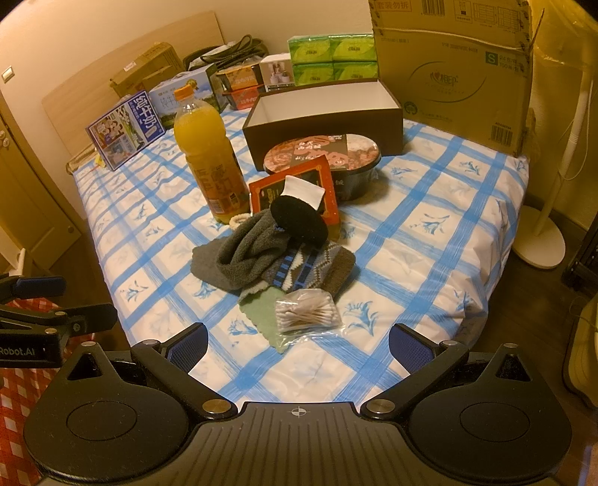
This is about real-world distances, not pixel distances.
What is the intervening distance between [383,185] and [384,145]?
0.372ft

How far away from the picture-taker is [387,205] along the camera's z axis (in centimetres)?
48.5

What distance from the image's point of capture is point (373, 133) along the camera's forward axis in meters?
0.54

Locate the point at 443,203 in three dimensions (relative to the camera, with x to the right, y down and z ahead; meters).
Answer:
(0.266, -0.100, 0.457)

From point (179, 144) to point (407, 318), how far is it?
444 millimetres

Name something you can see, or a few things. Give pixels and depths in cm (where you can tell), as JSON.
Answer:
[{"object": "red packet", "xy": [330, 192], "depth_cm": 41.3}, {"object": "noodle bowl", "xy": [356, 160], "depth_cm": 44.7}, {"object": "open brown box", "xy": [325, 112]}, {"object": "patterned knit sock", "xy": [314, 269], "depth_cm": 38.0}, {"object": "green cloth", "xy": [262, 310], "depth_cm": 39.2}, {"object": "cream scrunchie", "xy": [237, 221]}]

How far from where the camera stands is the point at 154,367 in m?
0.07

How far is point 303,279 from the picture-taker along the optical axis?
1.240 ft

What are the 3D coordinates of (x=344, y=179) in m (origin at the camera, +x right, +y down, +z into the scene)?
(0.080, -0.133, 0.460)

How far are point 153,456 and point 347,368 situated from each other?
313mm

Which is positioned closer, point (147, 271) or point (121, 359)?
point (121, 359)

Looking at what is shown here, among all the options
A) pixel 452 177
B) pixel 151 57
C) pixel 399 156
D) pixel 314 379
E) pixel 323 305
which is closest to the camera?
pixel 314 379

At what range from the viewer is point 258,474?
38 mm

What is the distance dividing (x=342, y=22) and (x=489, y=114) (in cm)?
102.4

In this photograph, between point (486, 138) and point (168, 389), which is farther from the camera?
point (486, 138)

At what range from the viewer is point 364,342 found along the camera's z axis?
13.30 inches

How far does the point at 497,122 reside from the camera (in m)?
0.47

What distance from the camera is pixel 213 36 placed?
1.51m
